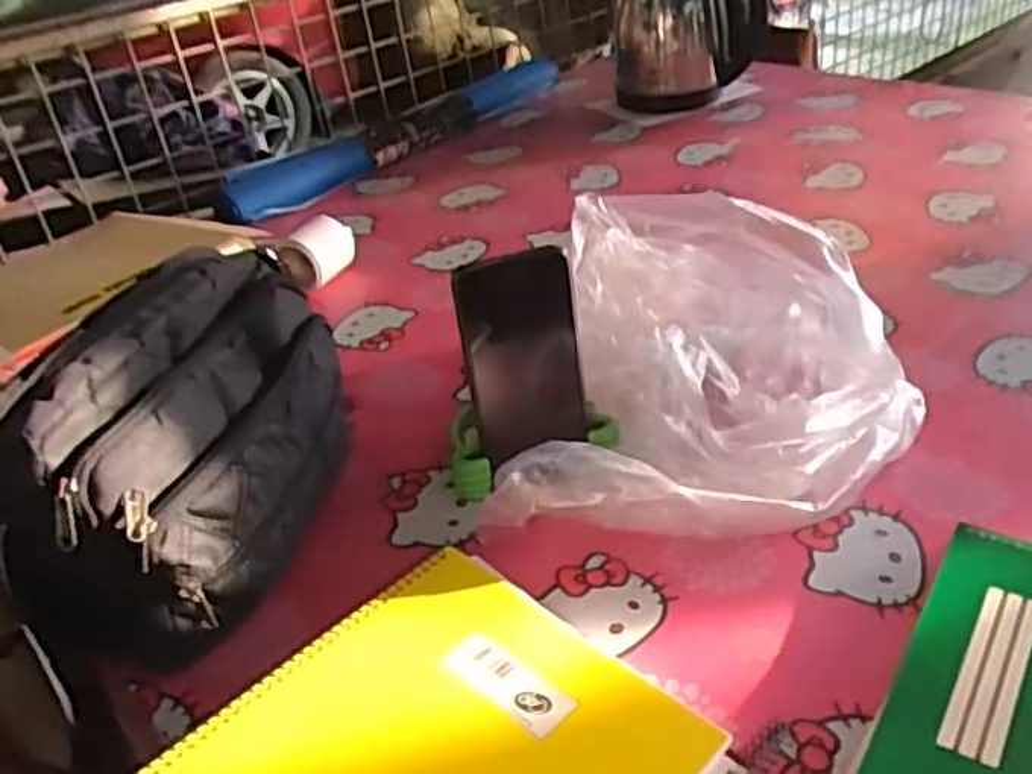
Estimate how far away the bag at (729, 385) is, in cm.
63.1
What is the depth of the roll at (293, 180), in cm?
115.1
